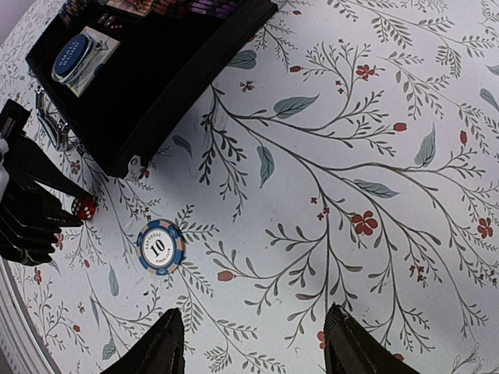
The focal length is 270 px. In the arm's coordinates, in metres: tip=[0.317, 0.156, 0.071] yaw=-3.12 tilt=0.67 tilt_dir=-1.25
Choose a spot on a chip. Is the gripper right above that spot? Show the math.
Chip: at (160, 243)
Where the gripper would land: (278, 289)
Gap right in the picture ≈ -0.082 m
Gap up in the picture ≈ 0.030 m
Picture right, in the arm's axes = (cos(yaw), sin(yaw)) = (cos(-3.12), sin(-3.12)) = (-1.000, -0.022)
Picture up, in the arm's axes = (-sin(yaw), cos(yaw)) = (0.022, -1.000)
Move = gap right × picture right + gap up × picture up = -0.082 × (-1.000, -0.022) + 0.030 × (0.022, -1.000) = (0.083, -0.028) m
Goal = tip + move = (0.317, 0.156) + (0.083, -0.028) = (0.400, 0.128) m
Length of the move = √(0.083² + (-0.028)²) = 0.088 m
Lined up (within 0.02 m)? 0.088 ≥ 0.02, so no
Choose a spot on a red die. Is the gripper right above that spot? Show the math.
Red die: at (83, 209)
Where the gripper would land: (278, 289)
Gap right in the picture ≈ -0.157 m
Gap up in the picture ≈ 0.055 m
Picture right, in the arm's axes = (cos(yaw), sin(yaw)) = (cos(-3.12), sin(-3.12)) = (-1.000, -0.022)
Picture up, in the arm's axes = (-sin(yaw), cos(yaw)) = (0.022, -1.000)
Move = gap right × picture right + gap up × picture up = -0.157 × (-1.000, -0.022) + 0.055 × (0.022, -1.000) = (0.158, -0.052) m
Goal = tip + move = (0.317, 0.156) + (0.158, -0.052) = (0.475, 0.104) m
Length of the move = √(0.158² + (-0.052)²) = 0.166 m
Lined up (within 0.02 m)? 0.166 ≥ 0.02, so no
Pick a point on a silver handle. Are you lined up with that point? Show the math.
Silver handle: at (58, 134)
Where the gripper would land: (278, 289)
Gap right in the picture ≈ -0.202 m
Gap up in the picture ≈ 0.128 m
Picture right, in the arm's axes = (cos(yaw), sin(yaw)) = (cos(-3.12), sin(-3.12)) = (-1.000, -0.022)
Picture up, in the arm's axes = (-sin(yaw), cos(yaw)) = (0.022, -1.000)
Move = gap right × picture right + gap up × picture up = -0.202 × (-1.000, -0.022) + 0.128 × (0.022, -1.000) = (0.205, -0.124) m
Goal = tip + move = (0.317, 0.156) + (0.205, -0.124) = (0.522, 0.032) m
Length of the move = √(0.205² + (-0.124)²) = 0.240 m
Lined up (within 0.02 m)? 0.240 ≥ 0.02, so no
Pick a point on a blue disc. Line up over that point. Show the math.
Blue disc: at (72, 54)
Where the gripper would land: (278, 289)
Gap right in the picture ≈ -0.185 m
Gap up in the picture ≈ 0.205 m
Picture right, in the arm's axes = (cos(yaw), sin(yaw)) = (cos(-3.12), sin(-3.12)) = (-1.000, -0.022)
Picture up, in the arm's axes = (-sin(yaw), cos(yaw)) = (0.022, -1.000)
Move = gap right × picture right + gap up × picture up = -0.185 × (-1.000, -0.022) + 0.205 × (0.022, -1.000) = (0.190, -0.201) m
Goal = tip + move = (0.317, 0.156) + (0.190, -0.201) = (0.507, -0.045) m
Length of the move = √(0.190² + (-0.201)²) = 0.277 m
Lined up before the move (within 0.02 m)? 0.277 ≥ 0.02, so no
